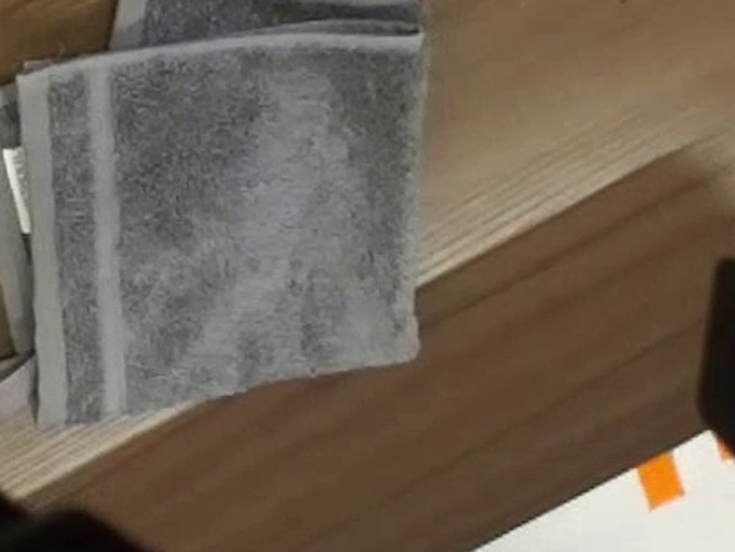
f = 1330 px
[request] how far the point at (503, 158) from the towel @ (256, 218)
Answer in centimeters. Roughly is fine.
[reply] 11
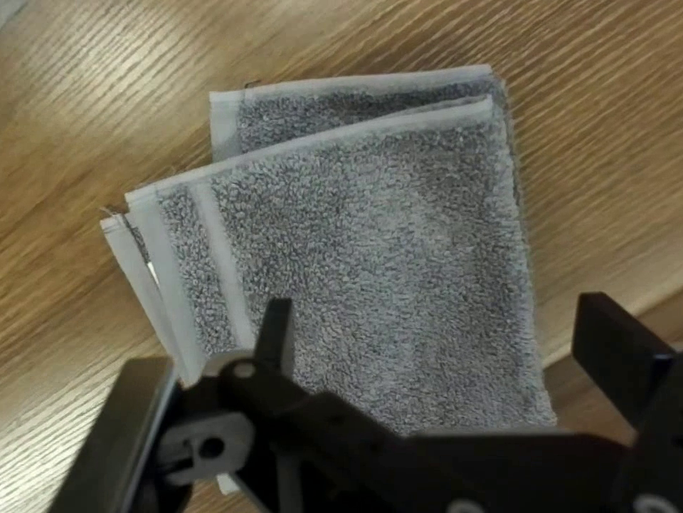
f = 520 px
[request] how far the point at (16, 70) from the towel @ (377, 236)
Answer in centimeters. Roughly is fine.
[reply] 18
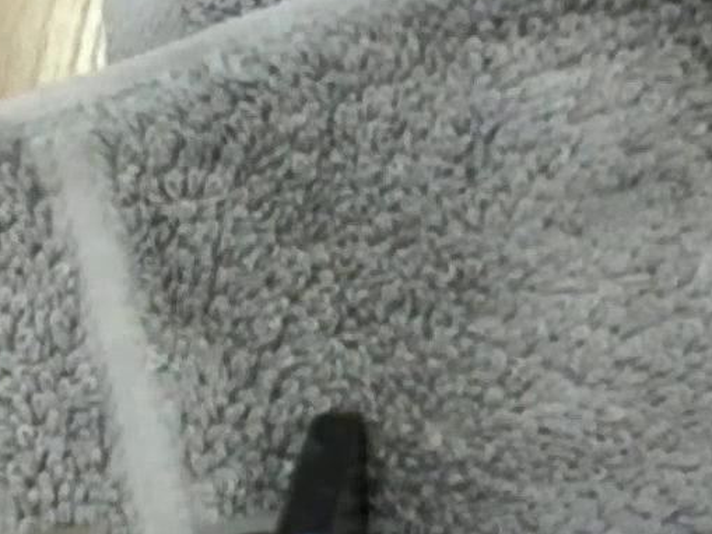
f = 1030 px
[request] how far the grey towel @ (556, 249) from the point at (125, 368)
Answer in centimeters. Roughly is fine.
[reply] 7
